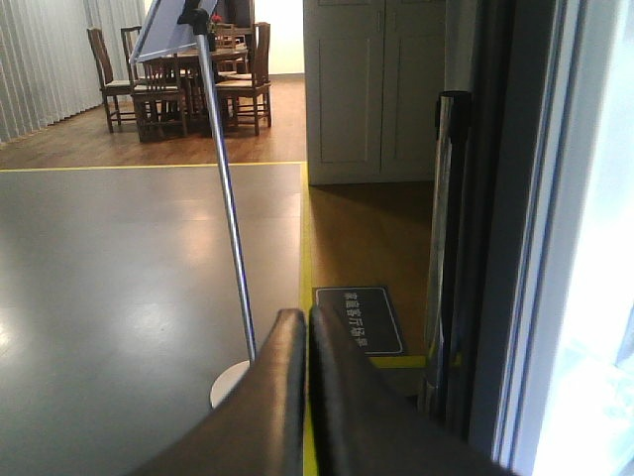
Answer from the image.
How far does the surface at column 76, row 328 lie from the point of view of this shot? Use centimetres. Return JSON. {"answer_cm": 176.4}
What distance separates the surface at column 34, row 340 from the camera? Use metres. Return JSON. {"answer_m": 1.715}
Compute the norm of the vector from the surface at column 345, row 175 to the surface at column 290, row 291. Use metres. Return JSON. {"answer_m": 1.455}
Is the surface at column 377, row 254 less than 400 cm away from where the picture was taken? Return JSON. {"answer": true}
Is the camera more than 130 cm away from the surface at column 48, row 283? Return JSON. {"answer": true}
